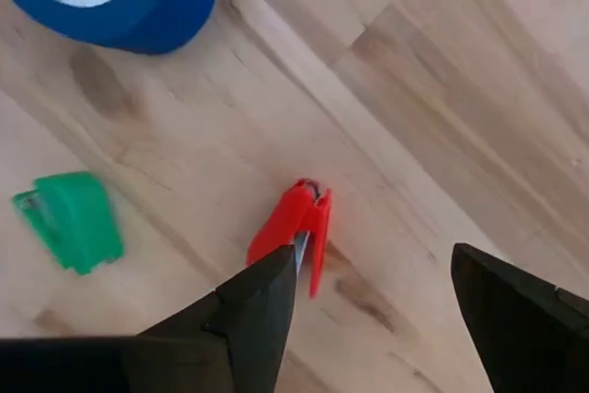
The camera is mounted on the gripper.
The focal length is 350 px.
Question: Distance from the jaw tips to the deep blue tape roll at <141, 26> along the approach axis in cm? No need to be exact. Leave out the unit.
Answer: 2

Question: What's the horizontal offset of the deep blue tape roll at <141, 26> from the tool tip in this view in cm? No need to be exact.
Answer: left: 7

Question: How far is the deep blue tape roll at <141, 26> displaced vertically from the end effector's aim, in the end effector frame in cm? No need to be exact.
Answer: up: 7

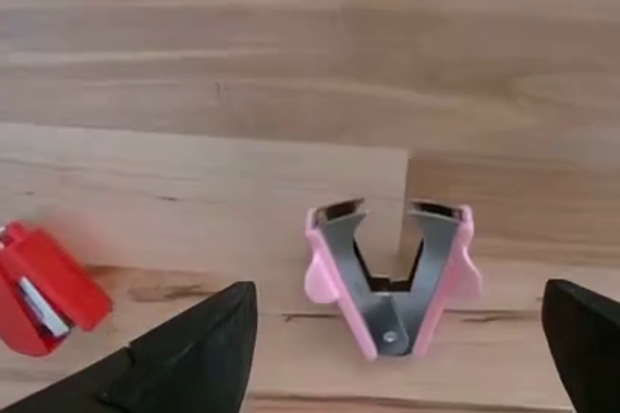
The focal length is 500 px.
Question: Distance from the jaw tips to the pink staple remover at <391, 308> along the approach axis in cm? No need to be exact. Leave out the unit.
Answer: 3

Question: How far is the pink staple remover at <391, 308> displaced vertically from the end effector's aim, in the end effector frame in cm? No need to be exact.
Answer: down: 2

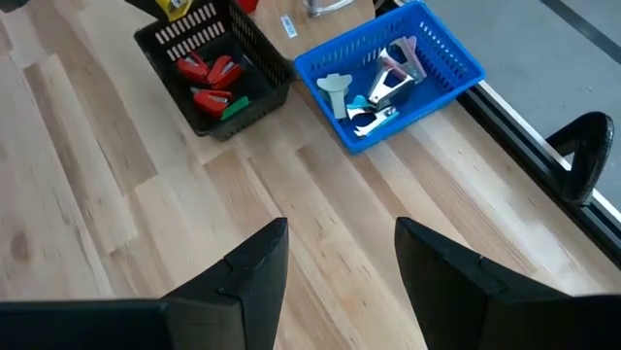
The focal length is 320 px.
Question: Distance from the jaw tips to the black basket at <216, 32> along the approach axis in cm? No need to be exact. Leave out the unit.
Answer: 32

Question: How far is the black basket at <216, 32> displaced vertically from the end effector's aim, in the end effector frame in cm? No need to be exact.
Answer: up: 8

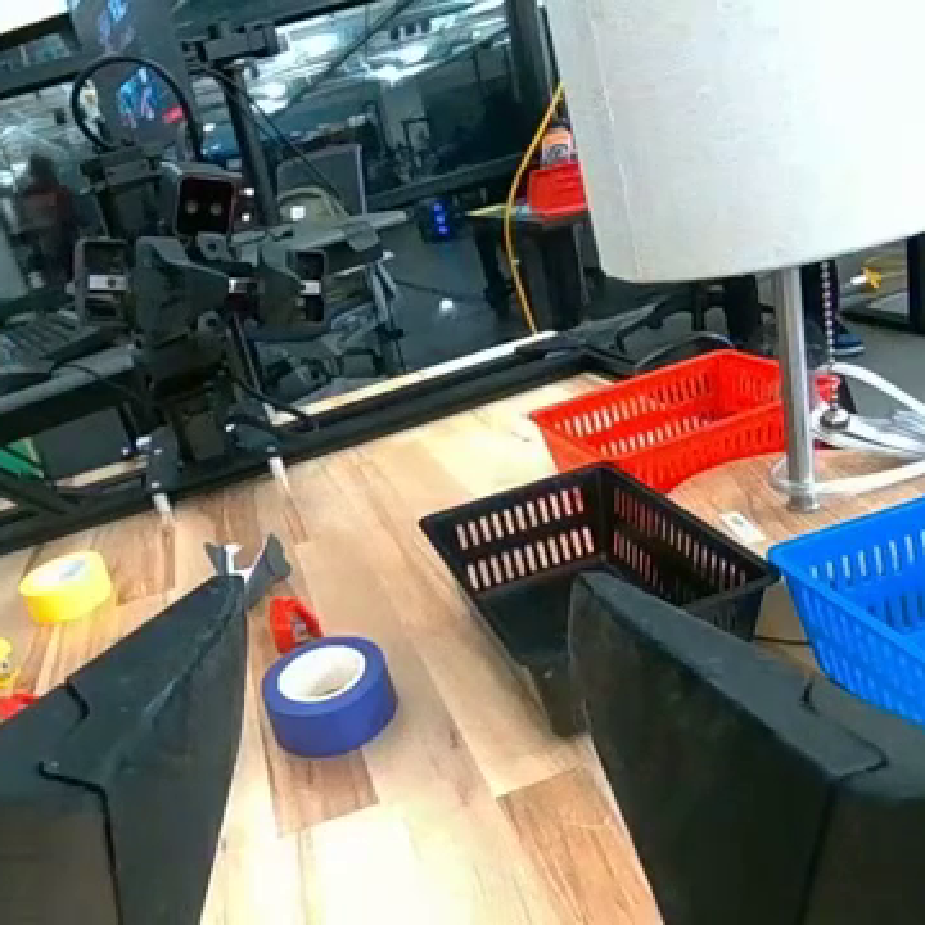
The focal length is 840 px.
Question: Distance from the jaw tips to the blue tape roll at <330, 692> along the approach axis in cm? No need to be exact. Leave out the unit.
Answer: 23

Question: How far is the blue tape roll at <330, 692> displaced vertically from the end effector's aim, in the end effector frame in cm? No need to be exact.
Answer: down: 18

